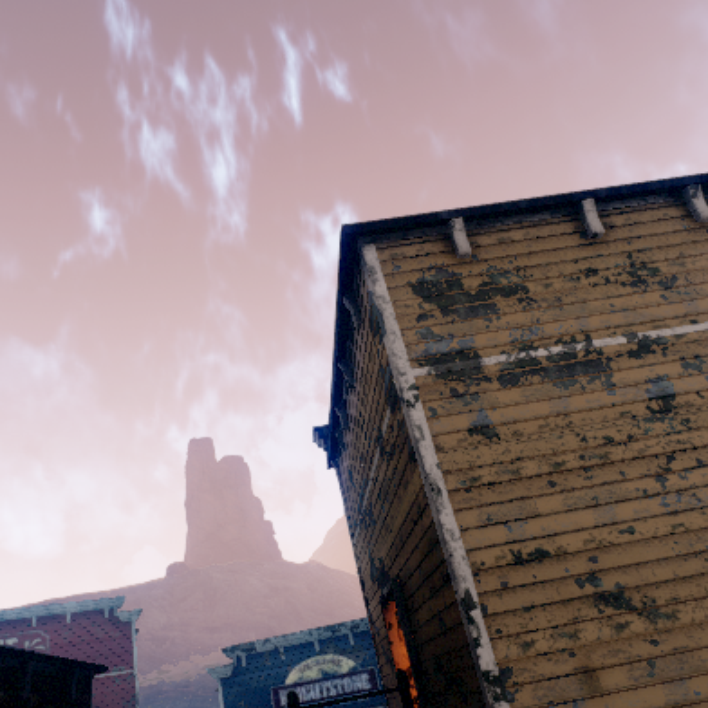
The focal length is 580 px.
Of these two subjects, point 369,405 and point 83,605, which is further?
point 83,605

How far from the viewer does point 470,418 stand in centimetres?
654

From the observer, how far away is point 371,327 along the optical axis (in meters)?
7.93

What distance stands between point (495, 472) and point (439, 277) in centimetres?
265

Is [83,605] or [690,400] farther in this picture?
[83,605]

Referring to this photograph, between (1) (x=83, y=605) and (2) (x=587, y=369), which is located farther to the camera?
(1) (x=83, y=605)

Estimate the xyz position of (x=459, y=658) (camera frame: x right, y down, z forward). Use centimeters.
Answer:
(112, 322, 580)

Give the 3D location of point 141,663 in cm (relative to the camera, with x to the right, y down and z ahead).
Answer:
(-2806, 4098, 6943)

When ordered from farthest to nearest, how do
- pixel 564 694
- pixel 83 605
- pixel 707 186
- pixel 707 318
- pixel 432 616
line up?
pixel 83 605
pixel 707 186
pixel 707 318
pixel 432 616
pixel 564 694

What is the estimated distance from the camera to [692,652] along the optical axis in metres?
5.33

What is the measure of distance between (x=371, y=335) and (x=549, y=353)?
7.44ft

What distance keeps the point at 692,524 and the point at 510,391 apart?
227 cm

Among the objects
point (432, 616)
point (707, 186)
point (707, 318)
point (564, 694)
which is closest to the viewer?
point (564, 694)

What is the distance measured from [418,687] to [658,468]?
437 centimetres

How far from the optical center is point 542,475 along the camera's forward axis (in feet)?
20.4

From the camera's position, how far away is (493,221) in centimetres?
813

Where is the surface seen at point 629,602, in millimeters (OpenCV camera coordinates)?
(2662, 2427, 5538)

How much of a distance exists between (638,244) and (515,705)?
5.90 meters

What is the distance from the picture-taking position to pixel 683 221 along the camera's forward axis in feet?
27.4

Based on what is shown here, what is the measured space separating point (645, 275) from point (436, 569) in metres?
4.55

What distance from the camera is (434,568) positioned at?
20.7ft

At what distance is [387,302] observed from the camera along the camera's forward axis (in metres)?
7.31

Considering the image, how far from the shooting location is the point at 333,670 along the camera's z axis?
82.4 feet
